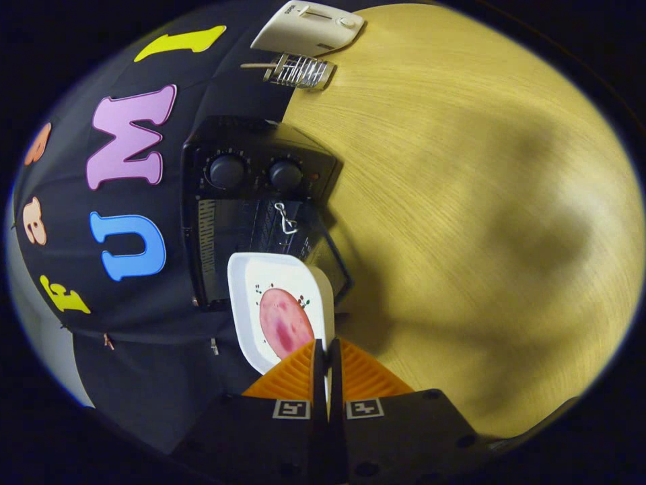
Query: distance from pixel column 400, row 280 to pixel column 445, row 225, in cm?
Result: ~7.9 centimeters
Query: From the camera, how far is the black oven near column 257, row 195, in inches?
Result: ~9.7 inches
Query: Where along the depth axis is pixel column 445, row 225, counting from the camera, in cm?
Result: ~16.2 centimeters
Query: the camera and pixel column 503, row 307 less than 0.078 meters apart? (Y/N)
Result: N
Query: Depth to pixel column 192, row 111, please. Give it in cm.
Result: ~42.5 centimeters
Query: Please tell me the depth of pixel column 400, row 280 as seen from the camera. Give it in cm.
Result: ~20.8 centimeters
